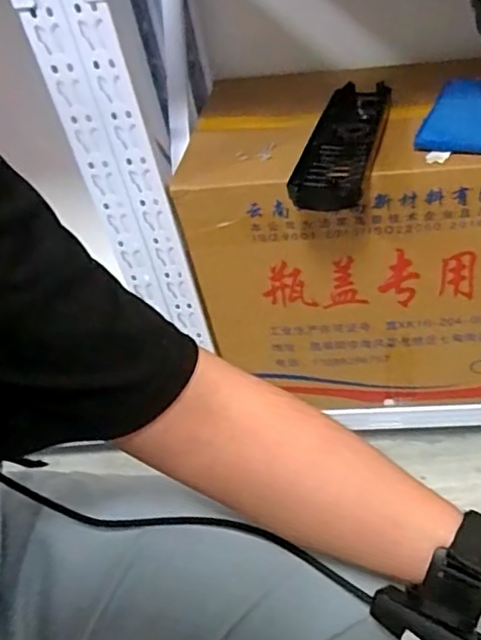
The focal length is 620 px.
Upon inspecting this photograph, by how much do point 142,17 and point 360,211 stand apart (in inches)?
22.05

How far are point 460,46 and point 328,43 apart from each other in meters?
0.23

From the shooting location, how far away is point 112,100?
77.3 centimetres

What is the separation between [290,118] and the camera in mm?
939

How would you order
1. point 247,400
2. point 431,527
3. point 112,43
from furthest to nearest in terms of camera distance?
point 112,43, point 247,400, point 431,527

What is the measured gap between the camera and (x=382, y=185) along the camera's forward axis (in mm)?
776

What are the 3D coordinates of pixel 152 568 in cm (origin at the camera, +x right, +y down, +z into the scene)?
(-5.9, 17.6, 45.0)

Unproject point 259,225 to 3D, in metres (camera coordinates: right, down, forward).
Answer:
(0.030, -0.130, 0.847)

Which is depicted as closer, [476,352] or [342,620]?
[342,620]

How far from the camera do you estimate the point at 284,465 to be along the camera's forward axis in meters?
0.35

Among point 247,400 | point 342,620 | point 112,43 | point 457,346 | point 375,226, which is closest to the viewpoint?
point 247,400

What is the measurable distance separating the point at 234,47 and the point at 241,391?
929mm

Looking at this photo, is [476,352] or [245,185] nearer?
[245,185]

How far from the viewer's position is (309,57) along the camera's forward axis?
110.1 centimetres

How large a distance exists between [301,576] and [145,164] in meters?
0.57

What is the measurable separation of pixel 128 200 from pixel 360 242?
1.038ft

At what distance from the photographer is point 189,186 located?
0.84 metres

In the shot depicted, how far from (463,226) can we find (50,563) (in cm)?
62.3

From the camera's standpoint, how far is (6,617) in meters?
0.45

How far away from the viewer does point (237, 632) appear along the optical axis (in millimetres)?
428

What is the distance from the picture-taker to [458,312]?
0.89 m

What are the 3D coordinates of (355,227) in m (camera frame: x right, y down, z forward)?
(0.159, -0.125, 0.819)

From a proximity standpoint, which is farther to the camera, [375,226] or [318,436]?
[375,226]
